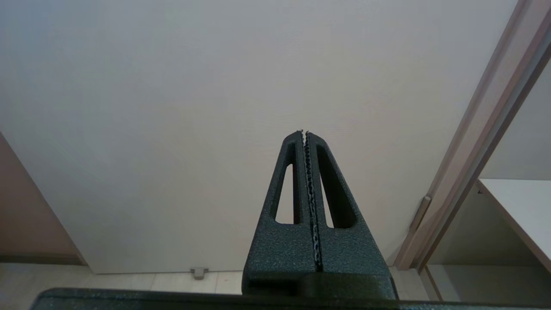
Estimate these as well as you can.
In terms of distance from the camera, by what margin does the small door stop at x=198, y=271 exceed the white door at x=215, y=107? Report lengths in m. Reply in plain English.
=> About 0.312 meters further away.
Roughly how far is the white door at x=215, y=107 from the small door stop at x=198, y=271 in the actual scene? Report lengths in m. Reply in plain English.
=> Around 0.553 meters.
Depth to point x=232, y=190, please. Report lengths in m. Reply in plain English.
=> Its depth is about 0.650 meters.
